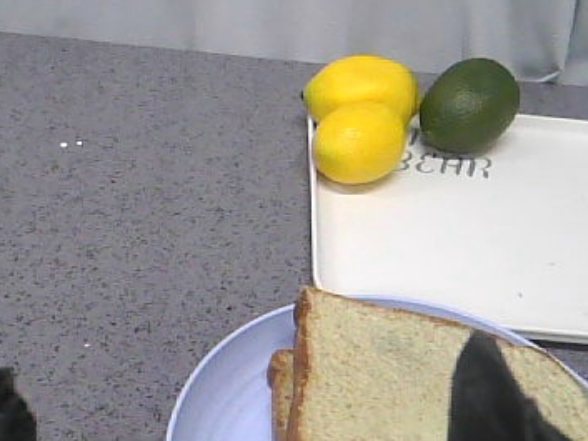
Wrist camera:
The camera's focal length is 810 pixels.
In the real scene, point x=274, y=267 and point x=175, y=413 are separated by 16.2 centimeters, point to point.
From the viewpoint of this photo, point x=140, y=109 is 65.7 centimeters away.
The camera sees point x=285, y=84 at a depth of 72.1 centimeters.
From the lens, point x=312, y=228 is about 52.6 centimeters away.
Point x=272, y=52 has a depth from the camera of 76.2 centimeters.
